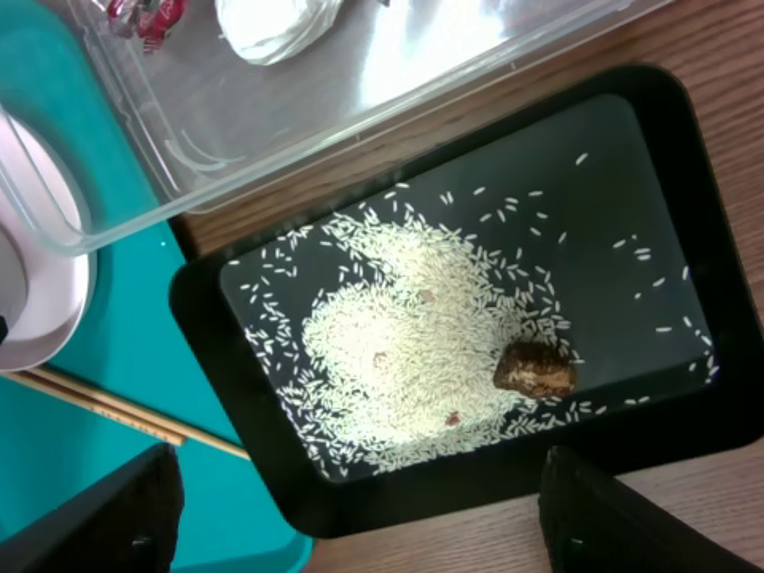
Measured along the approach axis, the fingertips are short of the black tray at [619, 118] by 18.7 cm.
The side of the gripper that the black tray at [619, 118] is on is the right.
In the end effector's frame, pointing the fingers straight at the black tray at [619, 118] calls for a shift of 12.5 cm right and 4.1 cm up.
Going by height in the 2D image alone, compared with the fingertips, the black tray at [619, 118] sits higher.
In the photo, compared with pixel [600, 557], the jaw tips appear higher.
